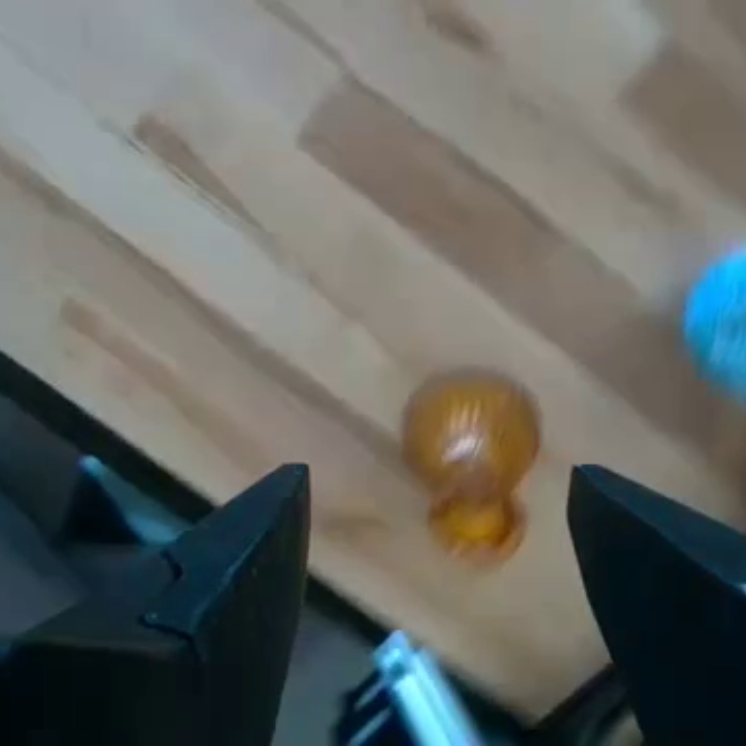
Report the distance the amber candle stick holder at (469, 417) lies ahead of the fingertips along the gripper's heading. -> Roughly 7.6 in ahead of the tips.
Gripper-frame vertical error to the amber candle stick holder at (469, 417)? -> For the arm to point straight at the amber candle stick holder at (469, 417), its up/down shift in the gripper frame is 2.9 in down.
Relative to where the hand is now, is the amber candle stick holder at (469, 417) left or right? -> It's right for the amber candle stick holder at (469, 417).
